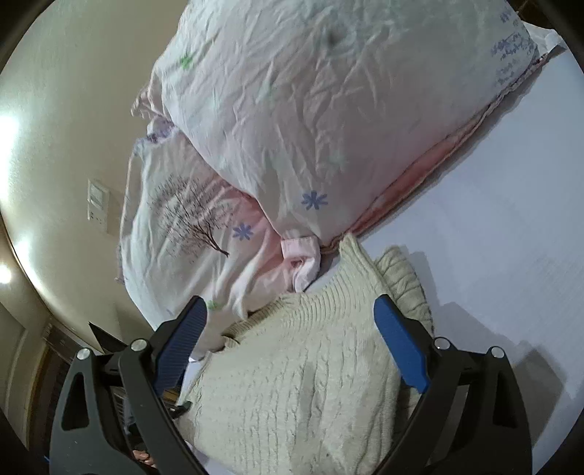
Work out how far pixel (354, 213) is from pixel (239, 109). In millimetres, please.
156 millimetres
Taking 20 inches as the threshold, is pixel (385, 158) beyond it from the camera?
no
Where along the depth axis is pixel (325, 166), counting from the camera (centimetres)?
19.1 centimetres
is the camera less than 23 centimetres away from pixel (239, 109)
yes
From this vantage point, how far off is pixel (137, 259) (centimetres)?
35.0 centimetres
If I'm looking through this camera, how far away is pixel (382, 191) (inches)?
8.2 inches
